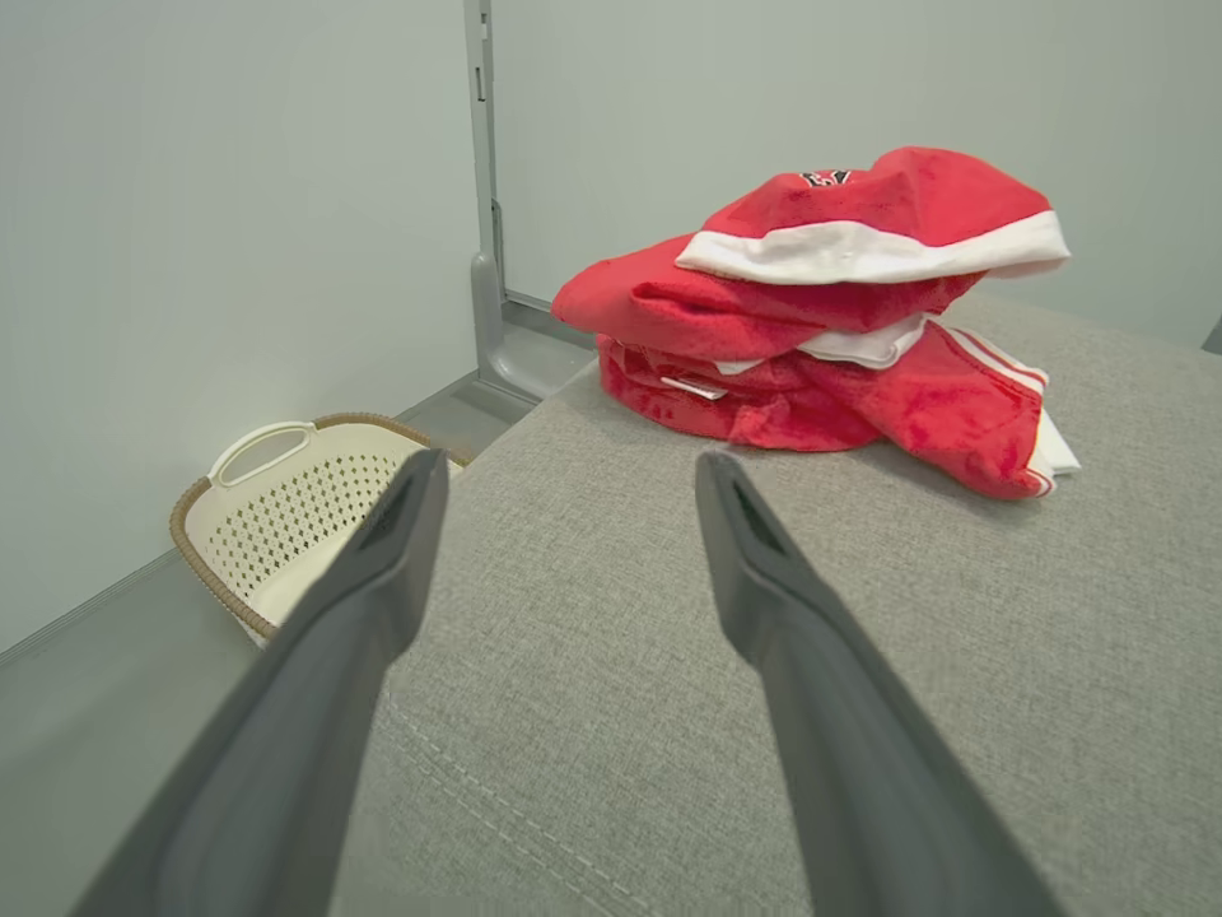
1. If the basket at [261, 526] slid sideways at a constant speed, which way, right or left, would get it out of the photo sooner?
Left.
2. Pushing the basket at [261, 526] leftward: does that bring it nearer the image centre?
No.
